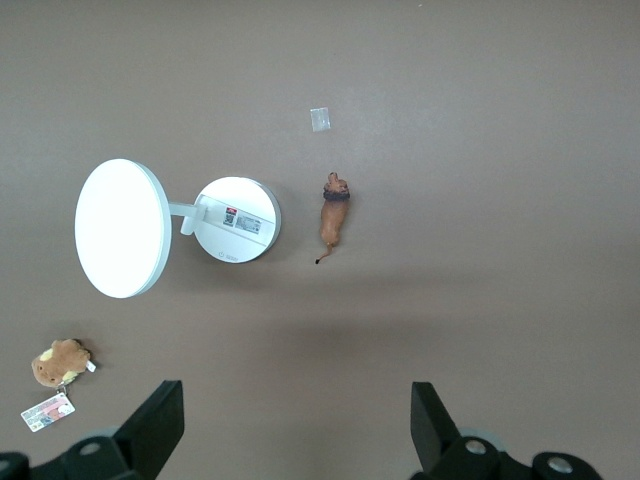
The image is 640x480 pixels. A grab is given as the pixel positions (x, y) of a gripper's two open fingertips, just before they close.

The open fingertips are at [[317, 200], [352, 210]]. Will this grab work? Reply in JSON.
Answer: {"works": true}

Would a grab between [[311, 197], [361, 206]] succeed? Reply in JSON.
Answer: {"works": true}

